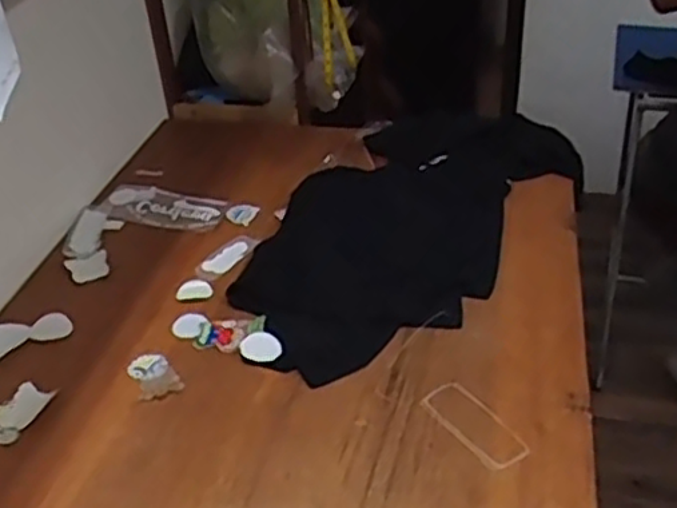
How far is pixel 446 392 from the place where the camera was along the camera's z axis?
108.0 centimetres

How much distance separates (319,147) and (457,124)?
0.907 feet

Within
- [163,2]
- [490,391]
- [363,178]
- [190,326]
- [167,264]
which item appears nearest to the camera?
[490,391]

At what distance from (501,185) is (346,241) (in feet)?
1.075

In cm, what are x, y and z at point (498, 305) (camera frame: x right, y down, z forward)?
(24.4, 7.8, 123.0)

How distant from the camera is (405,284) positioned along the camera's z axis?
51.50 inches

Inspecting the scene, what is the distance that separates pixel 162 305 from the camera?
126.9cm

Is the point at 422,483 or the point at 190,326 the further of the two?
the point at 190,326

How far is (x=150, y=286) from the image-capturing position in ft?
4.317

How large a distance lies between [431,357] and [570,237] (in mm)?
380

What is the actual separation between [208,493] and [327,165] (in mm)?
763

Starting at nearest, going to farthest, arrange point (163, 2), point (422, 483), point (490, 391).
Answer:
point (422, 483) < point (490, 391) < point (163, 2)

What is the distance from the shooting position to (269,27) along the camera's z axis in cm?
167.6

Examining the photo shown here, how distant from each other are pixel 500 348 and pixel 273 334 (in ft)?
1.064

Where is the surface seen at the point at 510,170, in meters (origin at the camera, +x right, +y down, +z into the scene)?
(0.326, -0.158, 1.530)

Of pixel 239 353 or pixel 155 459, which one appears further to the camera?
pixel 239 353

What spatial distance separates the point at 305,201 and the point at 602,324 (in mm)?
1295

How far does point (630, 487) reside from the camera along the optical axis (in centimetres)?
194.1

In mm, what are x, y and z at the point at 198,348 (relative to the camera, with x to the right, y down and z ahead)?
(-203, 136, 1170)

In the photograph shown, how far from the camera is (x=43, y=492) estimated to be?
97.7 centimetres

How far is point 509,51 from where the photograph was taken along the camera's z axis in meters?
2.620

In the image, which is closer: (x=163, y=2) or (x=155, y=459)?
(x=155, y=459)

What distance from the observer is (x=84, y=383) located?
1.134 metres
